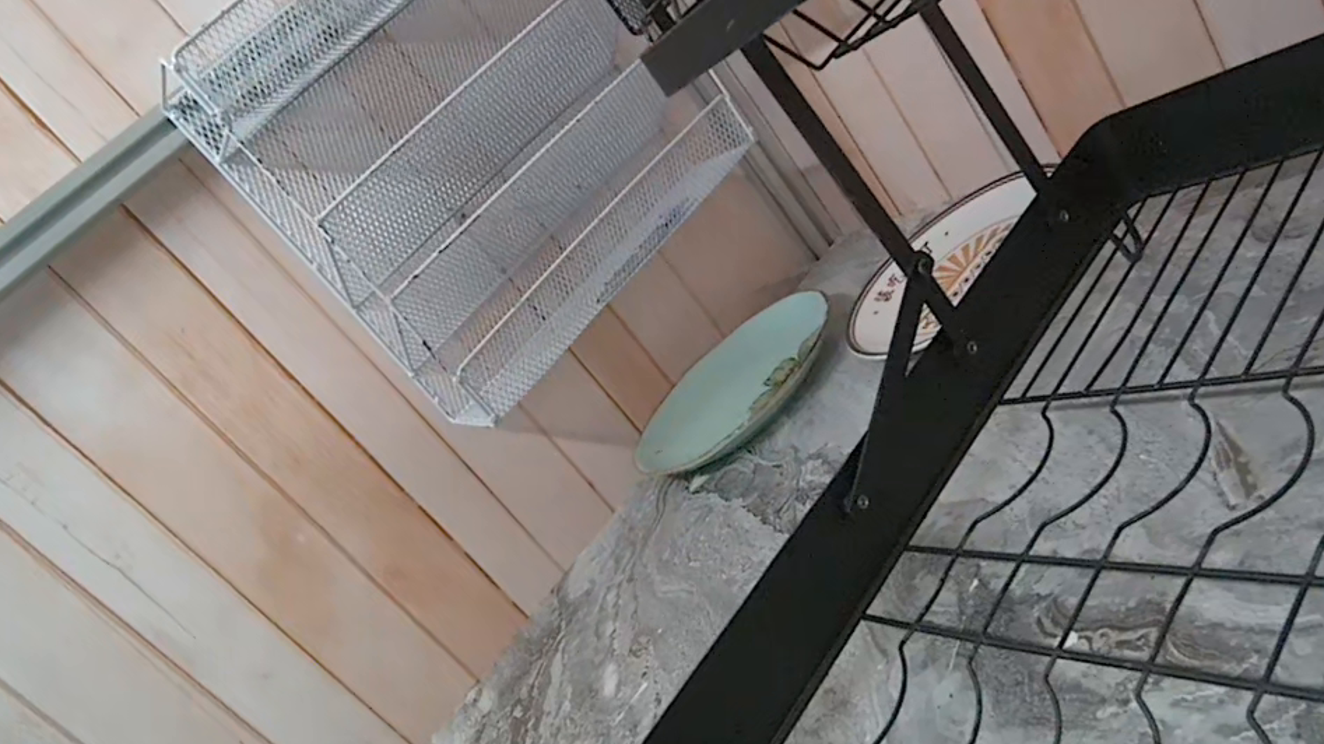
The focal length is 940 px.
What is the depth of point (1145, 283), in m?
0.489
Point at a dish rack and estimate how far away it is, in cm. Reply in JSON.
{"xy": [420, 97], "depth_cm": 71.8}
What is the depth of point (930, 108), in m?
0.767
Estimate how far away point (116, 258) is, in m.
0.686
